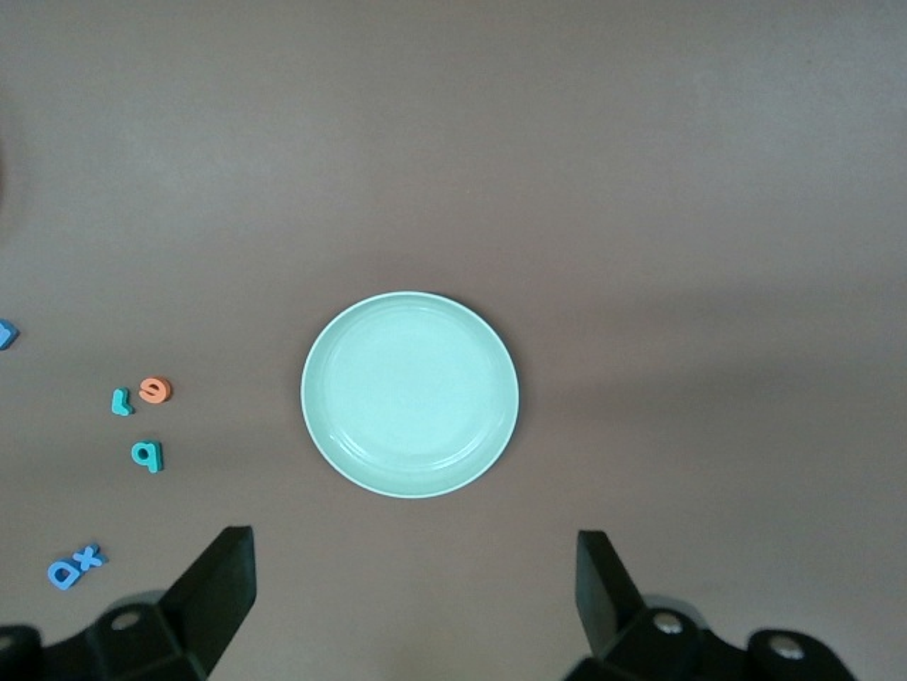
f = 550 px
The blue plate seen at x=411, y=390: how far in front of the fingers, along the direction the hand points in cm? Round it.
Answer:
36
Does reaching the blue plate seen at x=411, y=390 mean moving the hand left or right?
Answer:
left
